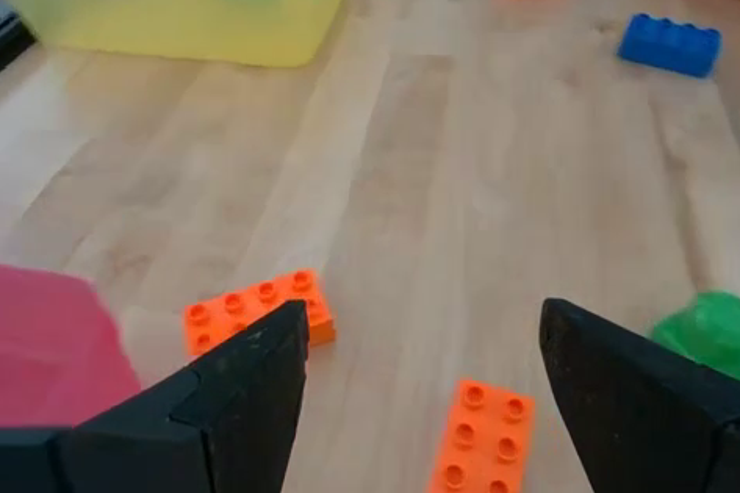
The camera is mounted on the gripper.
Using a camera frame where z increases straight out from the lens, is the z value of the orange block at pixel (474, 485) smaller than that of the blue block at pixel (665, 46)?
yes
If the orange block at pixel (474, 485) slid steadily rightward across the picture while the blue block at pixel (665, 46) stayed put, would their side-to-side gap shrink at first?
yes
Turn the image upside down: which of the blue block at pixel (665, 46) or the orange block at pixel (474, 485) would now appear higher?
the orange block
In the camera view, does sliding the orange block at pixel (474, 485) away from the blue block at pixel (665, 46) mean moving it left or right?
left
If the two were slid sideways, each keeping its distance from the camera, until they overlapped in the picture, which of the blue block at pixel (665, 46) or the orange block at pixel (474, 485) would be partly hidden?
the blue block
